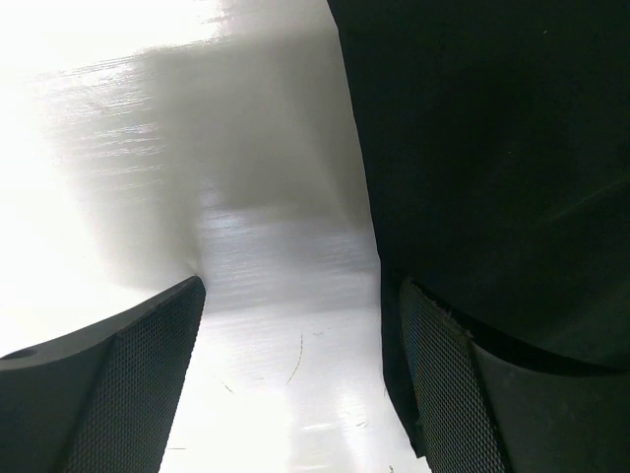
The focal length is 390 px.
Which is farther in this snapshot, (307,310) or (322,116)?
(307,310)

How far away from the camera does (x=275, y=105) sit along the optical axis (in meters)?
0.113

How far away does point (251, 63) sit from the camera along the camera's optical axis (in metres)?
0.106

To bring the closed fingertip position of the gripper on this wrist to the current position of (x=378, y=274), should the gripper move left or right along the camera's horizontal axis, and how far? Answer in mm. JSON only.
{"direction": "right", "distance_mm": 32}

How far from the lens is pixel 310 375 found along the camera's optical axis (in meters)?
0.194

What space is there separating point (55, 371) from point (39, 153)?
0.262 feet

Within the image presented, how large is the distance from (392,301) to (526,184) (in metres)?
0.068

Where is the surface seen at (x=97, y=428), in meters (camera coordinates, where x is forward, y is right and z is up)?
(0.077, -0.044, -0.038)

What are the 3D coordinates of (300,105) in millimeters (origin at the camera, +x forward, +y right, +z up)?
(114, -4, 39)

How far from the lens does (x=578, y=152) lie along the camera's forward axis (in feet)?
0.412

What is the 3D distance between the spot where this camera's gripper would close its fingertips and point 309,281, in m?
0.007

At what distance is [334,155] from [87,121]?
74 mm

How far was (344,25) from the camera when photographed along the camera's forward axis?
10.1 centimetres

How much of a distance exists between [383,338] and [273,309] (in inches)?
2.14

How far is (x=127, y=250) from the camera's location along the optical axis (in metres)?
0.139

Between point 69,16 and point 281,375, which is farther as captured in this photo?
point 281,375

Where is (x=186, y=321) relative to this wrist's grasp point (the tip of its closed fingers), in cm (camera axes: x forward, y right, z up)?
(-2.1, -3.7, -1.0)

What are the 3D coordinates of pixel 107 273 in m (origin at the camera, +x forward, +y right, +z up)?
(0.144, -0.078, -0.012)

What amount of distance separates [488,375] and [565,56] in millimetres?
95

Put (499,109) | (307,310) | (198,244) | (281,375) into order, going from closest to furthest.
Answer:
(499,109) → (198,244) → (307,310) → (281,375)

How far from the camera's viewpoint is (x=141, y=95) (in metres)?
0.108

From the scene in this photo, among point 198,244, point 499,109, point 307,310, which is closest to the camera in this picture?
point 499,109

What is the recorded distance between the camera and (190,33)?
10.0cm

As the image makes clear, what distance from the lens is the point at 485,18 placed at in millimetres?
103

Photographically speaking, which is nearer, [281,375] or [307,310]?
[307,310]

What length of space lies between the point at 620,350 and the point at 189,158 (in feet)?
0.695

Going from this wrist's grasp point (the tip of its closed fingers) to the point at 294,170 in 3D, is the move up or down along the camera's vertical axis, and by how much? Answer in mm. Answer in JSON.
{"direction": "up", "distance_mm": 39}
